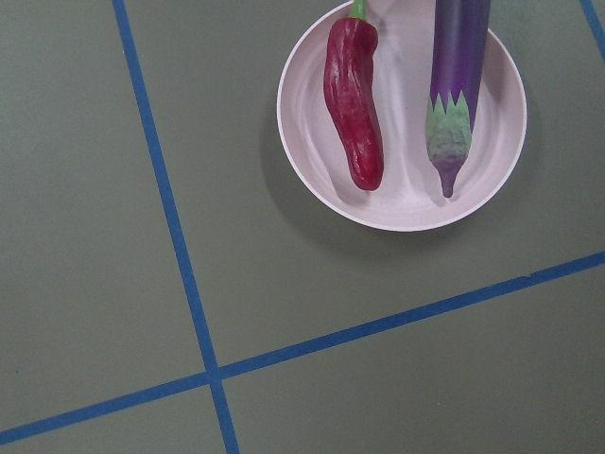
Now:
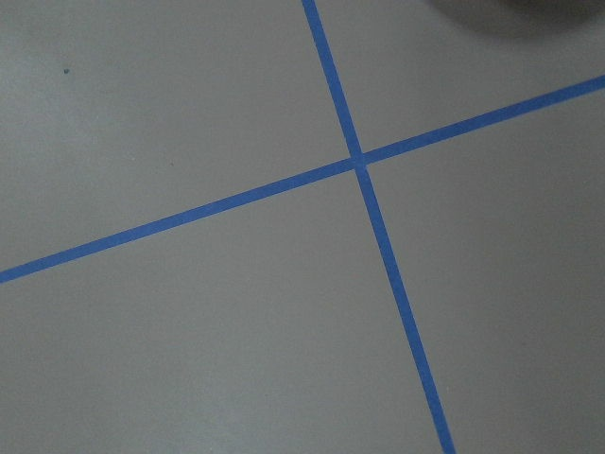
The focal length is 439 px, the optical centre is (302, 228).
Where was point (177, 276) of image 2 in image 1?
out of view
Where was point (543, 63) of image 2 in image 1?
[395, 282]
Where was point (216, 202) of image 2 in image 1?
[61, 414]
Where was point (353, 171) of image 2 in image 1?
[207, 386]
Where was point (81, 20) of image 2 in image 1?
out of view
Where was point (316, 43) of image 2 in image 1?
[177, 252]
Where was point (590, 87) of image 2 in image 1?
[440, 307]
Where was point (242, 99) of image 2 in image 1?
[98, 304]
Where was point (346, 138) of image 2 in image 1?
[202, 349]
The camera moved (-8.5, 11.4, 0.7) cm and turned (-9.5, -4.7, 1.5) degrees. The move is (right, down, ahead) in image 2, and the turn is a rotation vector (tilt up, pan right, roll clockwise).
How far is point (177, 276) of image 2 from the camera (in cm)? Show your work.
Match in image 1: out of view, so can't triangulate
Estimated depth ≈ 38.3 cm
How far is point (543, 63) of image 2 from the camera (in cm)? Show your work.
Match in image 1: (395, 282)
Lens distortion: small
Without the rotation = (395, 282) rotated by (9.5, 4.7, -1.5) degrees = (433, 206)
Parallax in y = 206 - 63 = 143 px
Pixels from centre = 206 - 228 = -22 px
Depth = (focal length * move down - pixels from centre * move ahead) / parallax = (439 * 11.4 - (-22) * 0.7) / 143 = (5004.6 - (-15.4)) / 143 = 5020 / 143 = 35.1 cm
